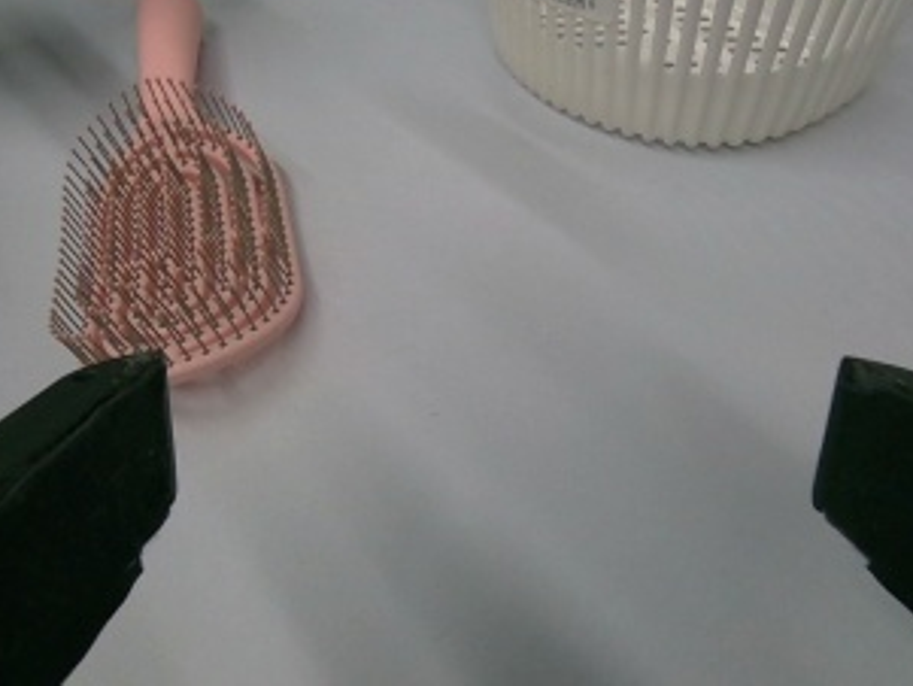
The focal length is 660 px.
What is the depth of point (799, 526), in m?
0.148
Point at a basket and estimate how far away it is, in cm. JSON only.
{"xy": [708, 53], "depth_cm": 19.6}
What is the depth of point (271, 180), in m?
0.236
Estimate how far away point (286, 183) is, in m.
0.246
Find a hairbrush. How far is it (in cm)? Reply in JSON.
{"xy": [180, 274], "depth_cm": 20.8}
